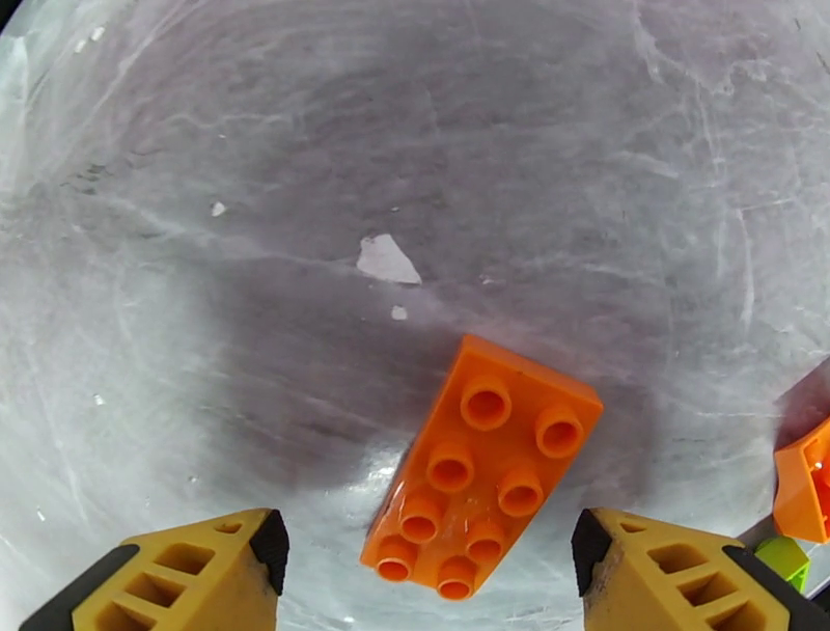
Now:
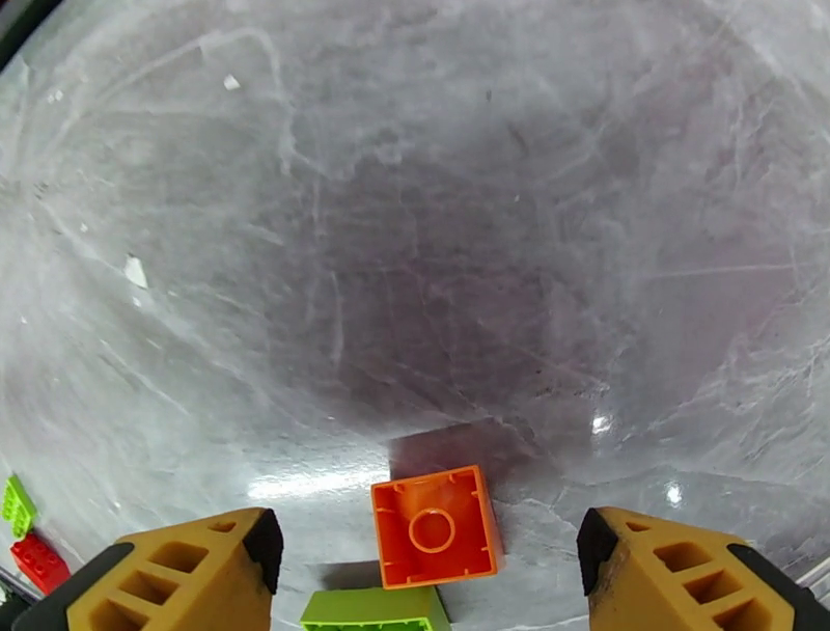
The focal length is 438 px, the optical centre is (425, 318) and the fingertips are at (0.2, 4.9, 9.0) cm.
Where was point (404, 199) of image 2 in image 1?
[779, 122]
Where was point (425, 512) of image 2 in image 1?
out of view
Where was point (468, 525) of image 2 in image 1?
out of view
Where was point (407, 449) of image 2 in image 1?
[793, 400]
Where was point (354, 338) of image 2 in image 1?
[762, 288]
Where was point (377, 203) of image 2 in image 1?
[761, 126]
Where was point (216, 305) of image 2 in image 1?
[585, 282]
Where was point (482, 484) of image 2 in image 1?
out of view
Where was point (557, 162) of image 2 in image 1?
out of view
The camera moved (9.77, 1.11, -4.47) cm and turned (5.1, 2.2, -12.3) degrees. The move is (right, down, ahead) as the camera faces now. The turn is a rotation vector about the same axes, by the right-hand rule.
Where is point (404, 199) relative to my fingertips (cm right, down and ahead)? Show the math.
In image 1: (779, 122)
Lens distortion: too large to triangulate
Estimated depth ≈ 11.9 cm
Right of the camera = (x − centre x) × depth / focal length = (404 − 425) × 11.9 / 438 = -0.6 cm
Down from the camera = (y − centre y) × depth / focal length = (199 − 318) × 11.9 / 438 = -3.2 cm
Offset = (right, down, depth) − fingertips = (-0.6, -3.2, 11.9) − (0.2, 4.9, 9.0) = (-0.8, -8.1, 2.9) cm
Is that point where the fingertips would close? no
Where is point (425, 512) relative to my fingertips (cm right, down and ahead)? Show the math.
In image 1: out of view, so can't triangulate
Estimated depth ≈ 11.2 cm
Right of the camera ≈ 0.0 cm
Down from the camera ≈ 5.3 cm
Offset = (right, down, depth) − fingertips = (0.0, 5.3, 11.2) − (0.2, 4.9, 9.0) = (-0.2, 0.4, 2.2) cm
Is that point where the fingertips would close? no
